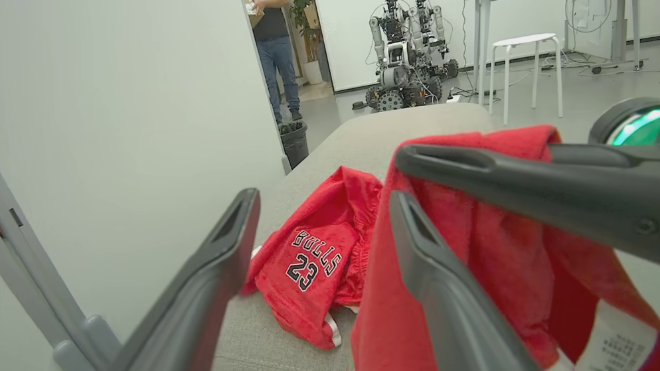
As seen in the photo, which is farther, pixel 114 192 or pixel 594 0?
pixel 594 0

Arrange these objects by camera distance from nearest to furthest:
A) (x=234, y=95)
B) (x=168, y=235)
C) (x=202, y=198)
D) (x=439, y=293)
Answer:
(x=439, y=293) < (x=168, y=235) < (x=202, y=198) < (x=234, y=95)

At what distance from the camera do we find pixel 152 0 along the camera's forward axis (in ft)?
2.68

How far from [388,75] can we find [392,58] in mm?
221

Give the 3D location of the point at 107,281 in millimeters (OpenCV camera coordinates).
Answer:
(-477, 206, 669)

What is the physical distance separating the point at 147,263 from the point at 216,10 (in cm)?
83.8

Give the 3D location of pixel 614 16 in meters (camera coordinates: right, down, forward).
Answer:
(2.613, -1.550, 2.951)

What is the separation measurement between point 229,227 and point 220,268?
0.02 metres

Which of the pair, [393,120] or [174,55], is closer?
[174,55]

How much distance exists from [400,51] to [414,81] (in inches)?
11.02

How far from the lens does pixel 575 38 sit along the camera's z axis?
318.1 cm

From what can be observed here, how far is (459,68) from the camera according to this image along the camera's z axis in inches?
139.81

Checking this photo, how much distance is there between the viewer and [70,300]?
0.60m

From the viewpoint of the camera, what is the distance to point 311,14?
13.342 feet

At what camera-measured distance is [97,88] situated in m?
0.67

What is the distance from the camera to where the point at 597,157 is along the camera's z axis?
10.1cm

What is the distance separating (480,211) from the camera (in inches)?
4.67

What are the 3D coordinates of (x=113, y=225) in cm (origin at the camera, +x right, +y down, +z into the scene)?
(-47.9, 9.0, 69.1)

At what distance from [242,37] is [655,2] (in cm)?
373.0

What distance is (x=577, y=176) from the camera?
9.0 cm

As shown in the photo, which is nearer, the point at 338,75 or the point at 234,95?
the point at 234,95

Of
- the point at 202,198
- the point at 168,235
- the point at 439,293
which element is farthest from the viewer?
the point at 202,198

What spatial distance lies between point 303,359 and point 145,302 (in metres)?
0.59
